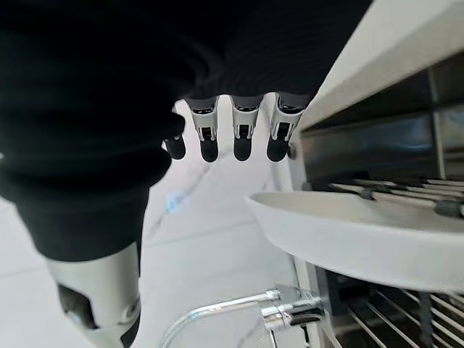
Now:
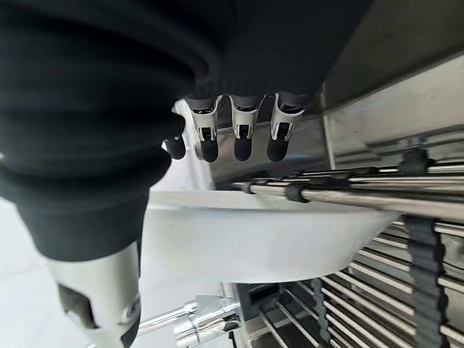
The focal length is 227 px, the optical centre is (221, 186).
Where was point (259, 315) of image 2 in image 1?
[348, 311]
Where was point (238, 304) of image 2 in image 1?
[324, 299]
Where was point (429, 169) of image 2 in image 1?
out of view
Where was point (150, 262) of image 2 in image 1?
[305, 255]
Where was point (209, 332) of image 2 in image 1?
[291, 320]
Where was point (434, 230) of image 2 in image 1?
out of view
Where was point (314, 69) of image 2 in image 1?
on the gripper
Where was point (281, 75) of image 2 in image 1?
on the gripper
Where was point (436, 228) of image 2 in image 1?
out of view
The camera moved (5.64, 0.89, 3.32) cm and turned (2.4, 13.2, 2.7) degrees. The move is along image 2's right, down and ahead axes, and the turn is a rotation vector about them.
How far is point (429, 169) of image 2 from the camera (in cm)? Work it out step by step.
In image 1: out of view, so can't triangulate
Depth by eye ≈ 10.5 cm
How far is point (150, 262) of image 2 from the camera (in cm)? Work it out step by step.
In image 1: (305, 255)
Lens distortion: small
With the camera's turn undone = (305, 255) rotated by (-2.4, -13.2, -2.7) degrees = (253, 259)
Disparity in x = 253 - 150 = 103 px
Pixels from centre = 253 - 221 = 32 px
Depth = (focal length * move right - pixels from centre * move ahead) / disparity = (227 * 5.64 - 32 * 3.32) / 103 = (1280.28 - 106.24) / 103 = 1174.04 / 103 = 11.4 cm
